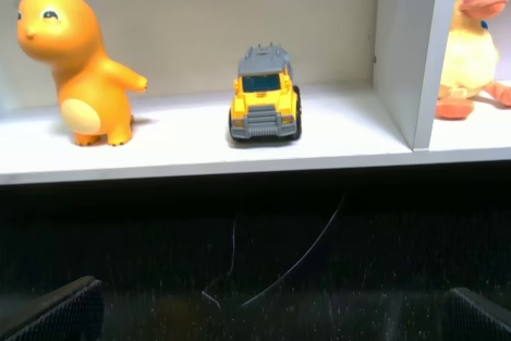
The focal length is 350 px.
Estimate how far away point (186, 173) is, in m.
0.316
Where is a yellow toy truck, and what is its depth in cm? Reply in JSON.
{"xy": [265, 110], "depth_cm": 29.5}
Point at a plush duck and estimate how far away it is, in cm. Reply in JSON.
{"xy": [471, 61], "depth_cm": 33.4}
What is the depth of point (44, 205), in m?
0.453
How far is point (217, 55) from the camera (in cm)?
44.9
